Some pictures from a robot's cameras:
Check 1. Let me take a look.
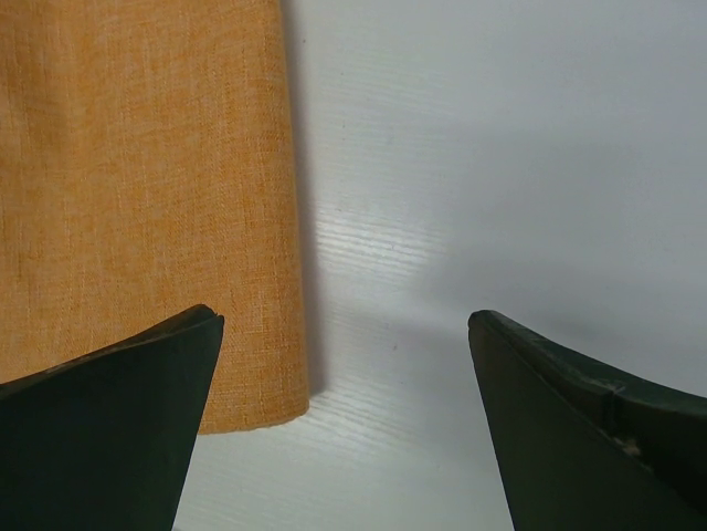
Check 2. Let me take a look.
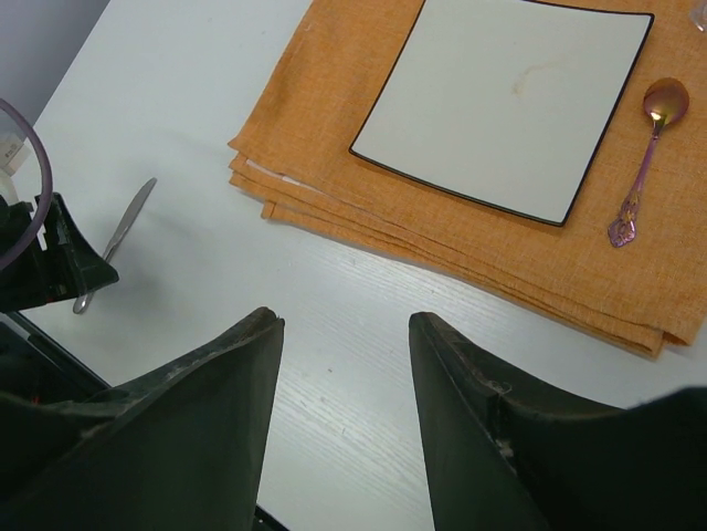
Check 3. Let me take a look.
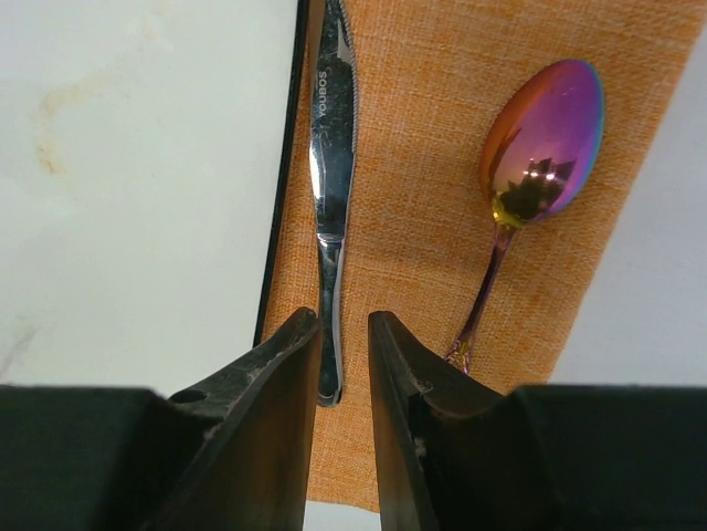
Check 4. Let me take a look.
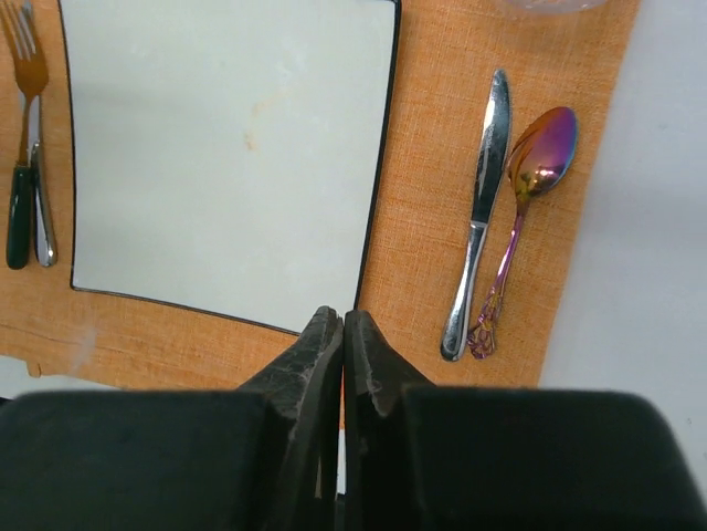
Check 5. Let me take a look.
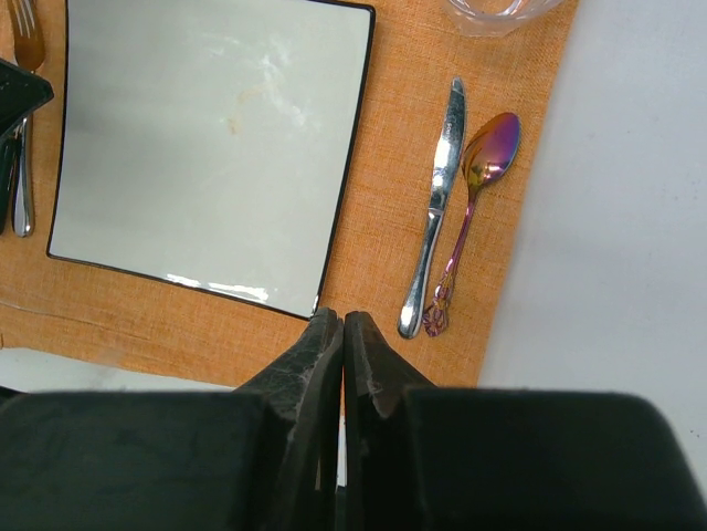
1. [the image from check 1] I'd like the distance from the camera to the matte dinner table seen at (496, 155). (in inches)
About 10.2 inches.
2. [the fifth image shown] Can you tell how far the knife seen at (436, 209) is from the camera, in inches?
About 12.2 inches.
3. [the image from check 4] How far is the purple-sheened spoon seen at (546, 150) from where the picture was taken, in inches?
About 9.8 inches.
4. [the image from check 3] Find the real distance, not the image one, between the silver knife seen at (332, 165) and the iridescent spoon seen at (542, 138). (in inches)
About 2.8 inches.
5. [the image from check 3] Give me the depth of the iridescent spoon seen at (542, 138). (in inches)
About 5.4 inches.
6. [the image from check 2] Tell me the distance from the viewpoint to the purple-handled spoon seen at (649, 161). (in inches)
About 14.8 inches.
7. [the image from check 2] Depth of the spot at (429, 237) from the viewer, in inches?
About 16.1 inches.
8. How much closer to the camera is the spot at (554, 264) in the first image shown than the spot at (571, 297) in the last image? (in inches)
2.5 inches.
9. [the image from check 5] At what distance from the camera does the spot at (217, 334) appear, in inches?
About 13.8 inches.
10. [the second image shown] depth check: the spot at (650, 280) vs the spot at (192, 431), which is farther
The spot at (650, 280).
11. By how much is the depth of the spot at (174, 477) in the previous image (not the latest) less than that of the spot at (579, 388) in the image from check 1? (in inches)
2.0 inches.
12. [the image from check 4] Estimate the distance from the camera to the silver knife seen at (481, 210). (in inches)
About 10.8 inches.
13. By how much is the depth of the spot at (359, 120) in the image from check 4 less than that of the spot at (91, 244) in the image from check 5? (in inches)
2.7 inches.
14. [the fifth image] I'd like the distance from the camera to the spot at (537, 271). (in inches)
About 12.4 inches.
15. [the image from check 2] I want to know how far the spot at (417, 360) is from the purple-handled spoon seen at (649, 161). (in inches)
About 14.3 inches.
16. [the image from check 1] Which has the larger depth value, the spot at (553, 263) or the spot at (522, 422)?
The spot at (553, 263).
